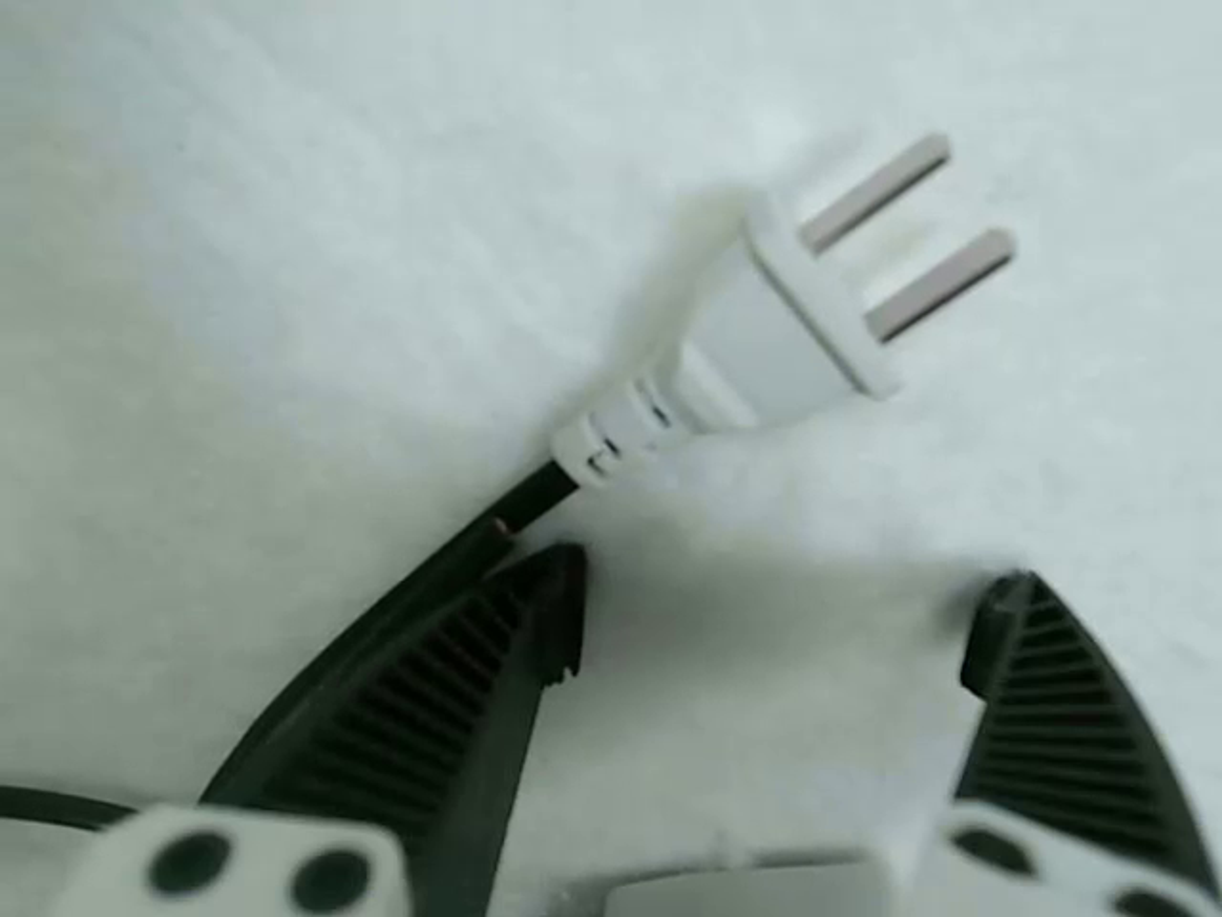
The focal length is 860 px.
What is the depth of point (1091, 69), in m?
0.085
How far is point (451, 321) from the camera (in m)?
0.101
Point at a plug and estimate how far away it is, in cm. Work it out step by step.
Location: (783, 339)
Edges: (710, 265), (855, 393)
Span in pixels = √((855 − 710)² + (393 − 265)²) = 193 px
Actual span ≈ 2.0 cm
Depth = focal length × actual span / span in pixels = 860 × 2.0 / 193 = 8.9 cm
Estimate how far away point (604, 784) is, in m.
0.138
